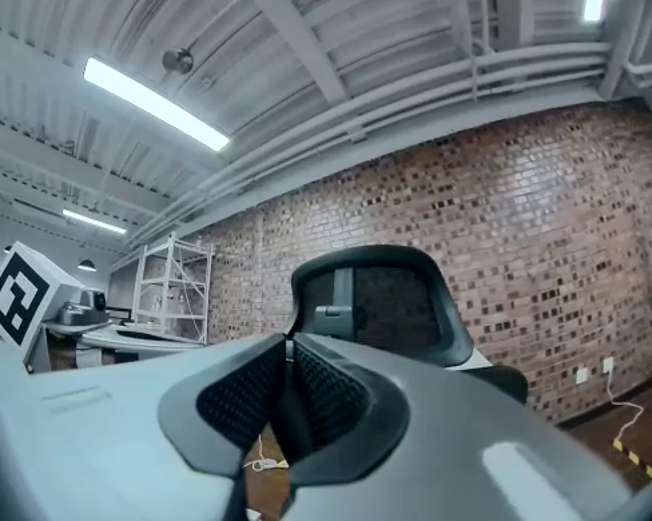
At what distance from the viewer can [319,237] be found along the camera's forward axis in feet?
5.935

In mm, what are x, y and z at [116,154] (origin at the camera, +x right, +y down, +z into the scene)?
(-2485, -1215, 1418)

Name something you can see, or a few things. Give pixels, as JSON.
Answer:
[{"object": "chair", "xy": [385, 305]}]

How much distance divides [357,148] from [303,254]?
114.7 cm

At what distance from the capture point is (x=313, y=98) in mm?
1535

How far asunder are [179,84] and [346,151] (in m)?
1.729

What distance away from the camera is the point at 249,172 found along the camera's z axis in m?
1.892

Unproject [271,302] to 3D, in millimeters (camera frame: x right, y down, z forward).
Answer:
(-512, 416, 1904)

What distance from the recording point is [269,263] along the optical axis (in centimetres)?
200.5

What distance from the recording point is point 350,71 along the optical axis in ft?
4.286

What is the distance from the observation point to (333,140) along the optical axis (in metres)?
1.630

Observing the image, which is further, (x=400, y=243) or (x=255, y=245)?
(x=255, y=245)

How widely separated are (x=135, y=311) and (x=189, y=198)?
195.8 centimetres

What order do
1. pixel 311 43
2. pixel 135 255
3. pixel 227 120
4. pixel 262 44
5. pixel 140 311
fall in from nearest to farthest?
pixel 311 43
pixel 262 44
pixel 227 120
pixel 140 311
pixel 135 255

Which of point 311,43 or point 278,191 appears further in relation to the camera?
point 278,191

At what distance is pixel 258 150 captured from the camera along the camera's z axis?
164.3cm

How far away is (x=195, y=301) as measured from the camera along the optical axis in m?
2.395

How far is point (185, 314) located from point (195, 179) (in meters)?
2.010
